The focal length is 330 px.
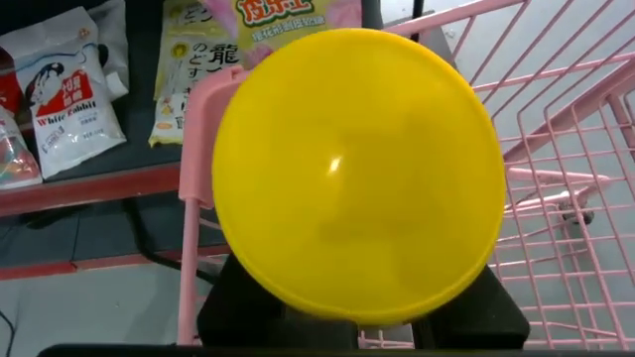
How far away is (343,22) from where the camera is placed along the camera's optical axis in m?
0.32

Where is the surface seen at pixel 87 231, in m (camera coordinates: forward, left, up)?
(0.890, 0.626, -0.142)

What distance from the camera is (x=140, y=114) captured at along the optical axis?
0.46 metres

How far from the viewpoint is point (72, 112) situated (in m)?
0.45

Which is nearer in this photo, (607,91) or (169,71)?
(607,91)

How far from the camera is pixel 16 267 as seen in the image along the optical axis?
915 mm

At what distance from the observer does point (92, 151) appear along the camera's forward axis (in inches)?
17.67

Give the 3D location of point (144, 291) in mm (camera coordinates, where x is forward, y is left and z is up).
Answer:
(912, 482, -312)

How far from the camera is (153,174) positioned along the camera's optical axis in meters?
0.45

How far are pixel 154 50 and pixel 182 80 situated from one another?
0.369 feet

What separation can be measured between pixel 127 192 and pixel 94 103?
0.425 ft

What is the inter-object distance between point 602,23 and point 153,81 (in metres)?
1.23

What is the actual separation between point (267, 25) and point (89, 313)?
1012mm

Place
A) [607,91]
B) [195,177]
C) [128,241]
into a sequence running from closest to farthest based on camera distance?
[195,177] < [607,91] < [128,241]

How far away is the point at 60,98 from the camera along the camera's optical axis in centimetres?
45.3

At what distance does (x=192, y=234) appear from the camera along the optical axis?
172 mm

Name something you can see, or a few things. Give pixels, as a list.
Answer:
- yellow lid (357, 174)

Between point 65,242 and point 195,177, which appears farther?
point 65,242
